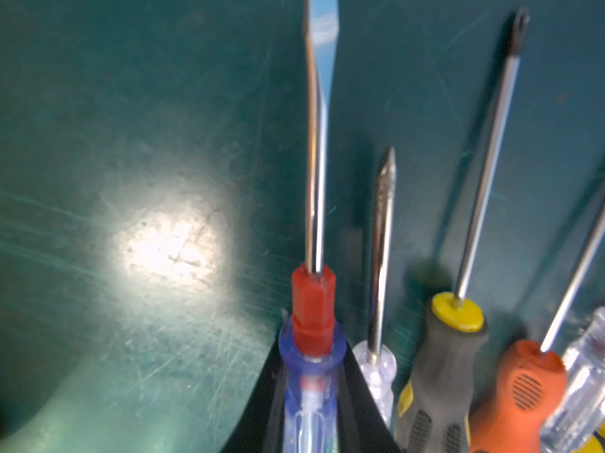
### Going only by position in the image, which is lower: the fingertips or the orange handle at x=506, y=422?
The orange handle at x=506, y=422.

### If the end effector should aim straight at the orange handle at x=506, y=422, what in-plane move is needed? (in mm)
Right 80 millimeters; down 22 millimeters.

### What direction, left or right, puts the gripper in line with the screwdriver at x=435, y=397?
Right.

